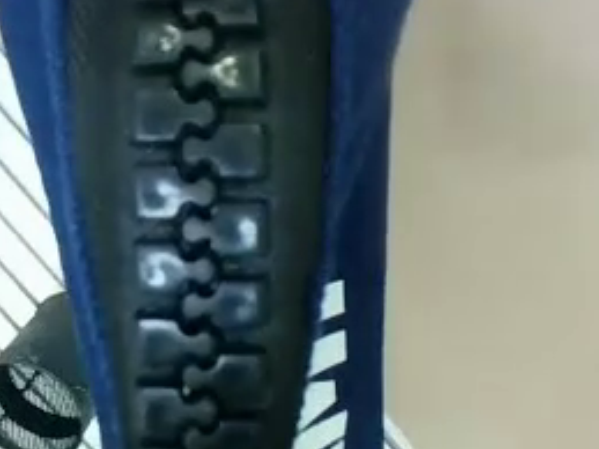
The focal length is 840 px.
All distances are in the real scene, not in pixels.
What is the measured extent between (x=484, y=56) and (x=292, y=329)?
0.28 m

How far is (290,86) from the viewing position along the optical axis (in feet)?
0.24

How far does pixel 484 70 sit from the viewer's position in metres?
0.34

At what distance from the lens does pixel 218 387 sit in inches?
3.20

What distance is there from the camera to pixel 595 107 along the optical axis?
339 millimetres

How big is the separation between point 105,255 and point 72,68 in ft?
0.06

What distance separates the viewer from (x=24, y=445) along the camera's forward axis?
51.9cm

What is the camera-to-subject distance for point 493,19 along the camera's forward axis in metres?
0.33

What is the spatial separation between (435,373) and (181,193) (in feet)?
1.13

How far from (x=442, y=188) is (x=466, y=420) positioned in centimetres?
12.3

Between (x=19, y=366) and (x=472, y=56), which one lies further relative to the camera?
(x=19, y=366)

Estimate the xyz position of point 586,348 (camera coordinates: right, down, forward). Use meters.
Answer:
(0.139, 0.058, 0.382)

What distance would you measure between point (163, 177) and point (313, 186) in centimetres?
1.4

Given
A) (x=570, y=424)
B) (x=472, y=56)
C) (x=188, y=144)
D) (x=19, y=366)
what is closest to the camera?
(x=188, y=144)

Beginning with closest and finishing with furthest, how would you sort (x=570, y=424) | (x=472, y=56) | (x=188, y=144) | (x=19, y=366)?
(x=188, y=144), (x=472, y=56), (x=570, y=424), (x=19, y=366)

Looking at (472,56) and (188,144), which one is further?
(472,56)

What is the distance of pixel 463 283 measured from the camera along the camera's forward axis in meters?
0.38

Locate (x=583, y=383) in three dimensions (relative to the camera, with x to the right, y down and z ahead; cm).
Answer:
(14.2, 7.6, 38.9)

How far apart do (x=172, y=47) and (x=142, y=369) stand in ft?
0.10

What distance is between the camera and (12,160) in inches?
21.47

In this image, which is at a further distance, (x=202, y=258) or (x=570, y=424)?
(x=570, y=424)

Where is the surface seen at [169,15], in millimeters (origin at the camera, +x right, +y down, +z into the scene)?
(-11, -18, 69)

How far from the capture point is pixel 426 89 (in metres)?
0.35
